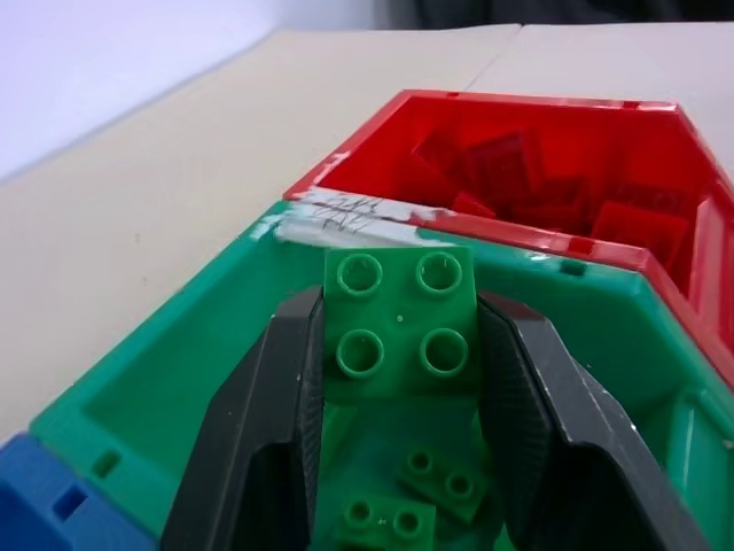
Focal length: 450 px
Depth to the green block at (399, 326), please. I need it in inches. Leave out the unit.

3.6

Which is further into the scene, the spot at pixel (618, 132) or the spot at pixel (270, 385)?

spot at pixel (618, 132)

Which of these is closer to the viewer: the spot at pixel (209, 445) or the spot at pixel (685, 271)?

spot at pixel (209, 445)

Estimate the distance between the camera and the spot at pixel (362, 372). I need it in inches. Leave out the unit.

3.5

